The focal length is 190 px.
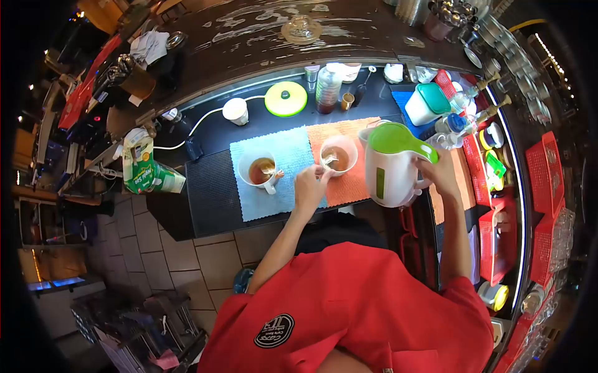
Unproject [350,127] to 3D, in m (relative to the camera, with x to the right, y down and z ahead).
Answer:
(0.166, -0.219, 0.652)

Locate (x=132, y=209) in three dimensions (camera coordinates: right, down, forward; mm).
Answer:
(-1964, 241, 1511)

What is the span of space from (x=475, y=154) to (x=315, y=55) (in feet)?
2.550

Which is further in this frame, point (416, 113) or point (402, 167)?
point (416, 113)

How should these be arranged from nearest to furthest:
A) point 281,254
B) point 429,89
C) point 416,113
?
point 281,254 < point 429,89 < point 416,113

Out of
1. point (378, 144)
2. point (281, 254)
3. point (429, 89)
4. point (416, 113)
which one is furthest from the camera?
point (416, 113)

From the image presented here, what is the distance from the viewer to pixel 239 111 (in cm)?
58.8

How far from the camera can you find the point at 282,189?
62.9 centimetres

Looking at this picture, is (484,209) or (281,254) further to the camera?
(484,209)

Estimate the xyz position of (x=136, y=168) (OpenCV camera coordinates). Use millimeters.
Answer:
(-471, -55, 381)

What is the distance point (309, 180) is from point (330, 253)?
174 mm

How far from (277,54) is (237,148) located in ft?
1.273

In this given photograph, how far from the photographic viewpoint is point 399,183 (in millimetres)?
406

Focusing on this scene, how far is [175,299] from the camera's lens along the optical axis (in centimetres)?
138.3

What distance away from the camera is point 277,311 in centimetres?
24.8

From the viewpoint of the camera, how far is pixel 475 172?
0.608m

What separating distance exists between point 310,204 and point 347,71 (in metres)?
0.520

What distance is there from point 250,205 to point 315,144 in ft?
0.995

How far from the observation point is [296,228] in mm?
434

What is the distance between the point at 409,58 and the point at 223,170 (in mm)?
682

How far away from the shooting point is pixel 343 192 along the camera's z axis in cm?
63.3

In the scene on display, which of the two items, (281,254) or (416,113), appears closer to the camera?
(281,254)

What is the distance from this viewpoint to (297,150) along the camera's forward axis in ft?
2.131
